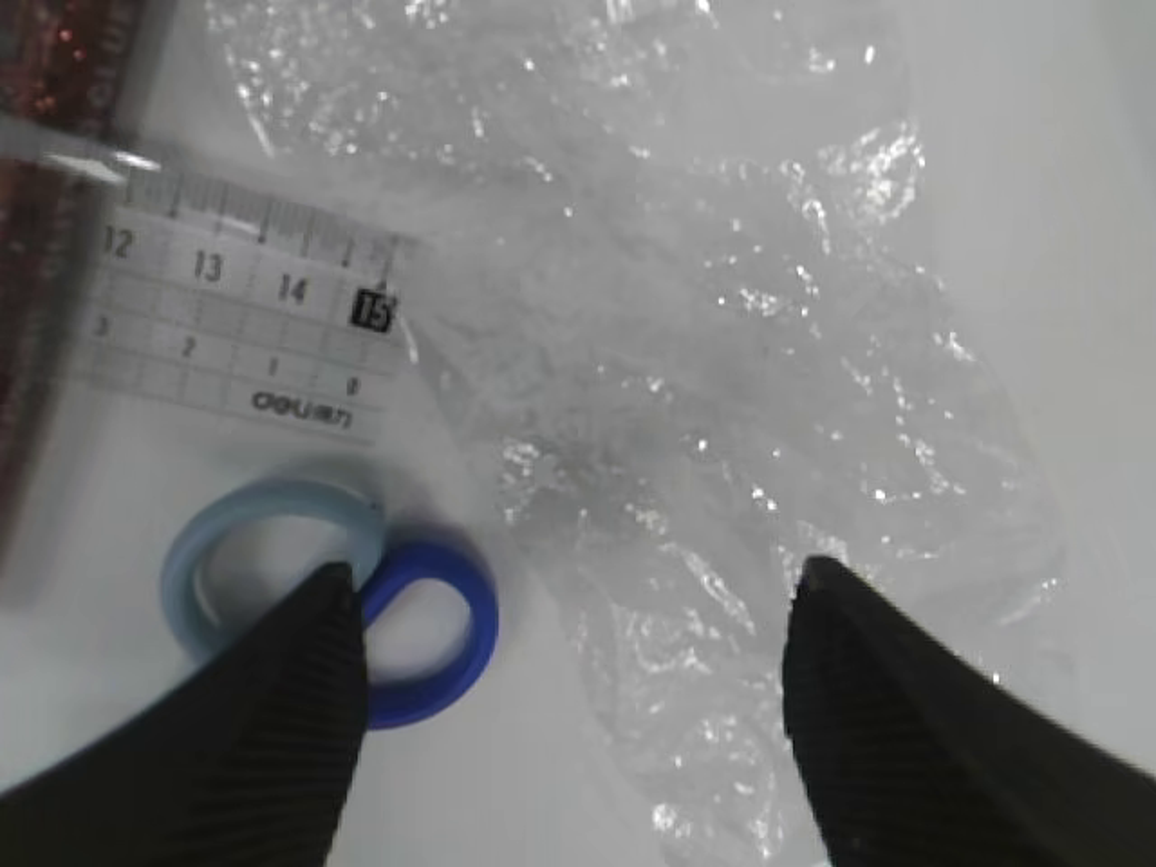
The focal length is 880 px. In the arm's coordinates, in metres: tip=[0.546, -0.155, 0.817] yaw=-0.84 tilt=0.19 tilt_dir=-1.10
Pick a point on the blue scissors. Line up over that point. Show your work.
Blue scissors: pixel (383, 573)
Where the gripper would land: (543, 492)
Gap right in the picture ≈ -0.026 m
Gap up in the picture ≈ -0.009 m
Picture right, in the arm's axes = (cos(yaw), sin(yaw)) = (cos(-0.84), sin(-0.84)) = (0.667, -0.745)
Picture up, in the arm's axes = (-sin(yaw), cos(yaw)) = (0.745, 0.667)
Move = gap right × picture right + gap up × picture up = -0.026 × (0.667, -0.745) + (-0.009) × (0.745, 0.667) = (-0.024, 0.013) m
New position = tip + move = (0.546, -0.155) + (-0.024, 0.013) = (0.522, -0.142) m
Length of the move = √((-0.024)² + 0.013²) = 0.027 m
Lined up before moving (within 0.02 m)? 0.027 ≥ 0.02, so no
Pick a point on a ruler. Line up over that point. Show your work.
Ruler: pixel (226, 298)
Where the gripper would land: (543, 492)
Gap right in the picture ≈ -0.040 m
Gap up in the picture ≈ 0.039 m
Picture right, in the arm's axes = (cos(yaw), sin(yaw)) = (cos(-0.84), sin(-0.84)) = (0.667, -0.745)
Picture up, in the arm's axes = (-sin(yaw), cos(yaw)) = (0.745, 0.667)
Move = gap right × picture right + gap up × picture up = -0.040 × (0.667, -0.745) + 0.039 × (0.745, 0.667) = (0.002, 0.056) m
New position = tip + move = (0.546, -0.155) + (0.002, 0.056) = (0.548, -0.099) m
Length of the move = √(0.002² + 0.056²) = 0.056 m
Lined up before moving (within 0.02 m)? 0.056 ≥ 0.02, so no
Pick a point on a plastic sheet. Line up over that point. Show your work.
Plastic sheet: pixel (696, 378)
Where the gripper would land: (543, 492)
Gap right in the picture ≈ 0.024 m
Gap up in the picture ≈ 0.018 m
Picture right, in the arm's axes = (cos(yaw), sin(yaw)) = (cos(-0.84), sin(-0.84)) = (0.667, -0.745)
Picture up, in the arm's axes = (-sin(yaw), cos(yaw)) = (0.745, 0.667)
Move = gap right × picture right + gap up × picture up = 0.024 × (0.667, -0.745) + 0.018 × (0.745, 0.667) = (0.029, -0.006) m
New position = tip + move = (0.546, -0.155) + (0.029, -0.006) = (0.575, -0.161) m
Length of the move = √(0.029² + (-0.006)²) = 0.030 m
Lined up before moving (within 0.02 m)? 0.030 ≥ 0.02, so no
